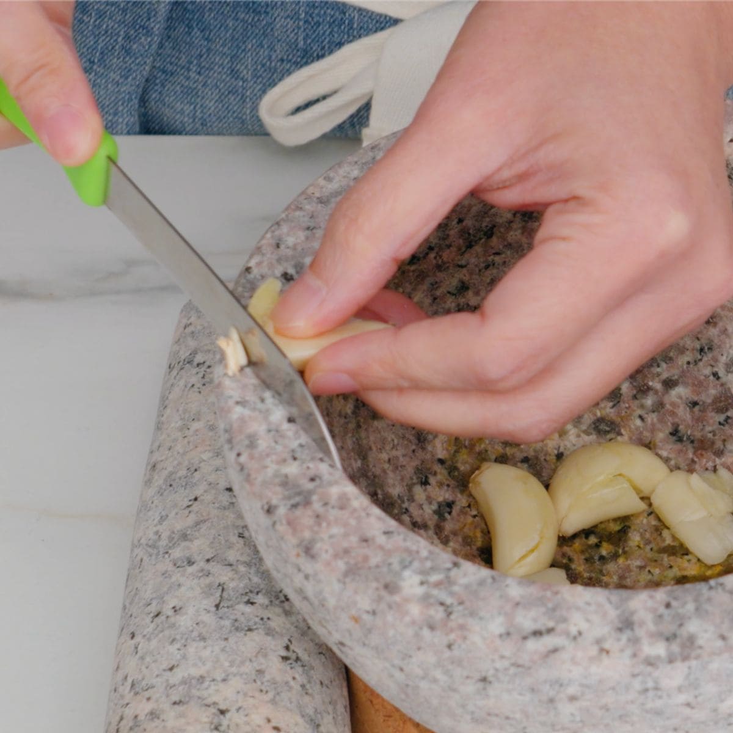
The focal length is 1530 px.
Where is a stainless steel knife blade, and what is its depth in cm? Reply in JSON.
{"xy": [215, 303], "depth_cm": 33.1}
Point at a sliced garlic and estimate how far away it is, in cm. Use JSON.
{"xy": [300, 345], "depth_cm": 33.1}
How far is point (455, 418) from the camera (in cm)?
33.6
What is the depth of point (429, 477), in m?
0.390
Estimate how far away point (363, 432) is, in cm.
38.0
